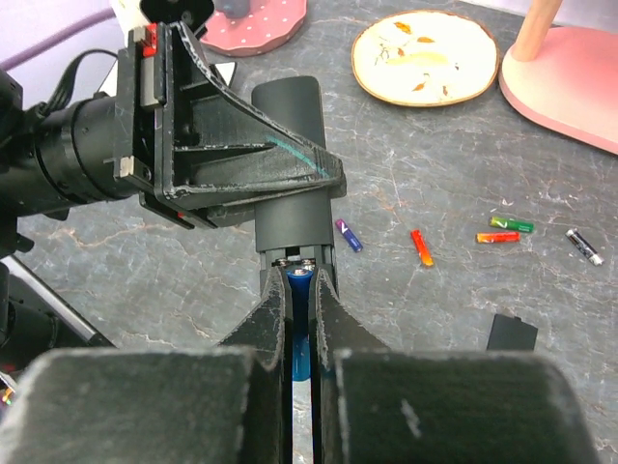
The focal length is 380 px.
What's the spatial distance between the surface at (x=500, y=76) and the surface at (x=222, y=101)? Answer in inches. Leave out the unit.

17.2

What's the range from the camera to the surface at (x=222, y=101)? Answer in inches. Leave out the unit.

7.8

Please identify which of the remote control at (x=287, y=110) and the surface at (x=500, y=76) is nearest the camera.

remote control at (x=287, y=110)

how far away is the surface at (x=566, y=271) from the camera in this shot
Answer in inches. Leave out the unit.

15.0

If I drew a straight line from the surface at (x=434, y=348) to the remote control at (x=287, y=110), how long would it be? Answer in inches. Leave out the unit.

10.8

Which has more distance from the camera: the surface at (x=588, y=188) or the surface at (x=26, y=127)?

surface at (x=588, y=188)

